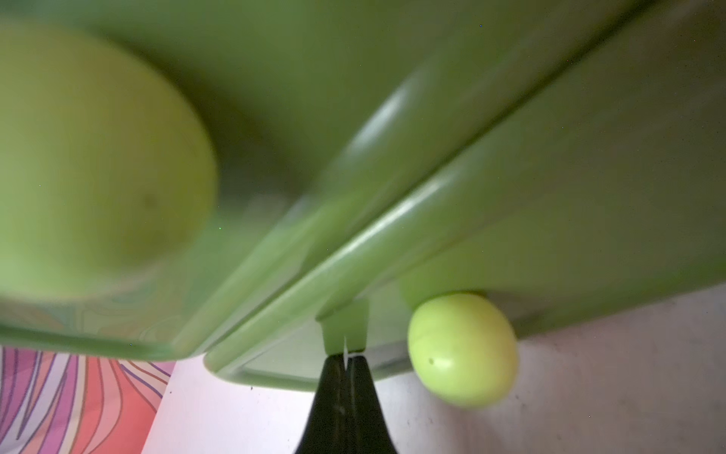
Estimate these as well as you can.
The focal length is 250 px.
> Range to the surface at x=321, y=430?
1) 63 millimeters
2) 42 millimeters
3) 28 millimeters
1) 63 millimeters
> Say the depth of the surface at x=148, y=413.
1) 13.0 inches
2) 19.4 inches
2) 19.4 inches
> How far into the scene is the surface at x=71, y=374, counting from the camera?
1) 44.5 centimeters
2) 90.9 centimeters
1) 44.5 centimeters
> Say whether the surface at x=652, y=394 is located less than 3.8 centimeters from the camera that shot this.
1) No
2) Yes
1) No
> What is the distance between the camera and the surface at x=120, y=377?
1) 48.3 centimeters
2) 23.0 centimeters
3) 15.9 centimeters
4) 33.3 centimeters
1) 48.3 centimeters
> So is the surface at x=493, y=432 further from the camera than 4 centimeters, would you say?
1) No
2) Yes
2) Yes
